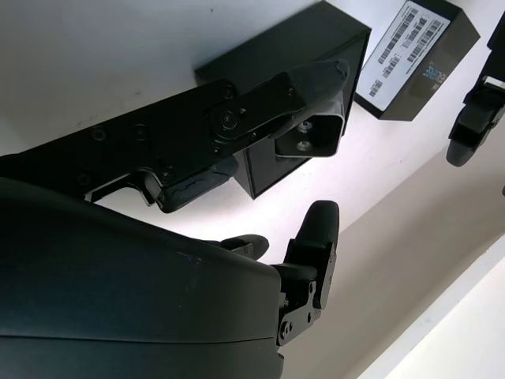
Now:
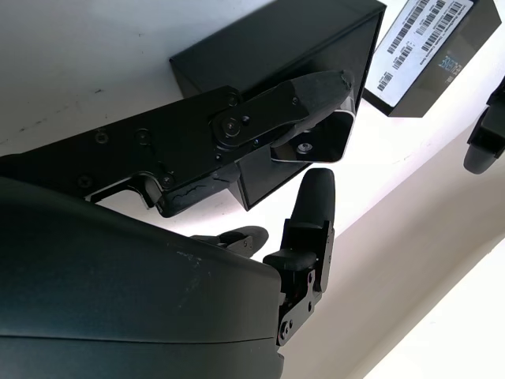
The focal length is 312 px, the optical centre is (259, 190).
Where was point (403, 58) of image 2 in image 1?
[391, 67]
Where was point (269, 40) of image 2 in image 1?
[275, 55]
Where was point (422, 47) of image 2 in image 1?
[407, 59]
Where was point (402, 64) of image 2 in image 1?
[390, 73]
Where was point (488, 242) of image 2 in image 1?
[482, 242]
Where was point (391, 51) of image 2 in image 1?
[381, 62]
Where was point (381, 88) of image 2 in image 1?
[372, 94]
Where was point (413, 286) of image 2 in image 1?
[409, 285]
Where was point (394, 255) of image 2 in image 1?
[392, 255]
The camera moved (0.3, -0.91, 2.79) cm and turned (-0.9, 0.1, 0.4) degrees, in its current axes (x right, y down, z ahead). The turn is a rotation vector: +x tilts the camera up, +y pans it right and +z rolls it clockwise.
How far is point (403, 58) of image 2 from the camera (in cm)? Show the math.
Same point in image 1: (391, 67)
Lens distortion: small
Without the rotation = (391, 67) rotated by (0.9, -0.1, -0.4) degrees = (390, 60)
Parallax in x = 390 - 403 = -13 px
Pixels from centre = 390 - 259 = 131 px
Depth = (focal length × move right - pixels from centre × move ahead) / parallax = (312 × 0.3 - 131 × 2.79) / (-13) = (93.6 - 365.49) / (-13) = -271.89 / (-13) = 20.9 cm
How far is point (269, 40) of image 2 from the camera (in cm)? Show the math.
Same point in image 1: (275, 55)
Lens distortion: small
Without the rotation = (275, 55) rotated by (0.9, -0.1, -0.4) degrees = (274, 49)
Parallax in y = 49 - 40 = 9 px, too small to triangulate
Estimated depth ≈ 12.2 cm
